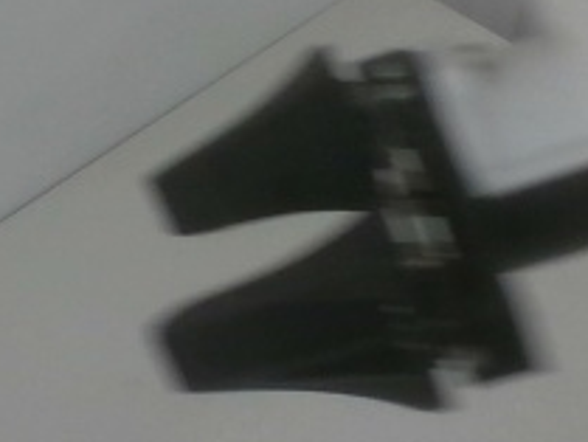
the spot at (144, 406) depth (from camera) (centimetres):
66.9
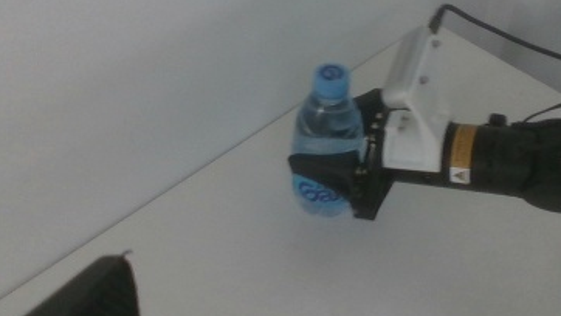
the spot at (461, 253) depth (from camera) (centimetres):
66.9
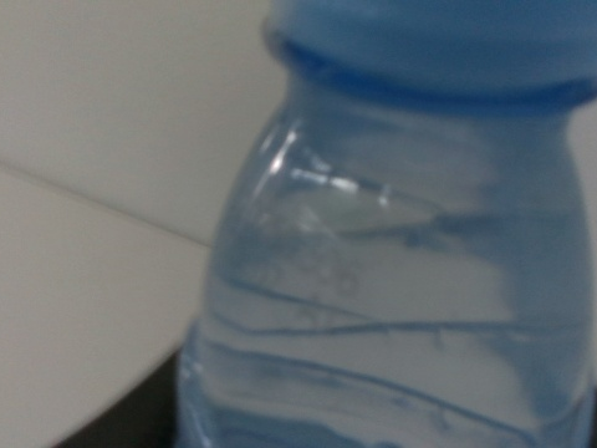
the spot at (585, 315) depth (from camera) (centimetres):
21.2
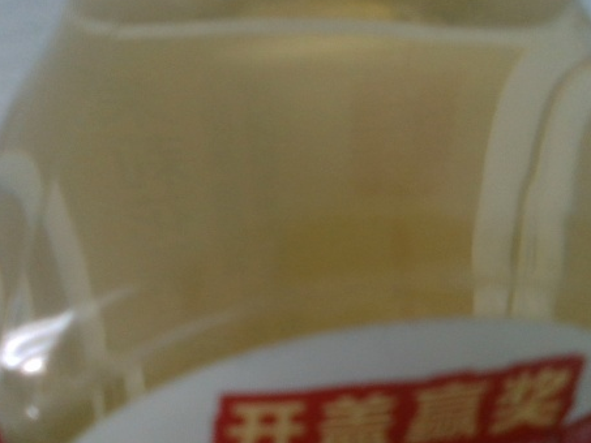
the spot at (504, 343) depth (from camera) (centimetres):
10.4
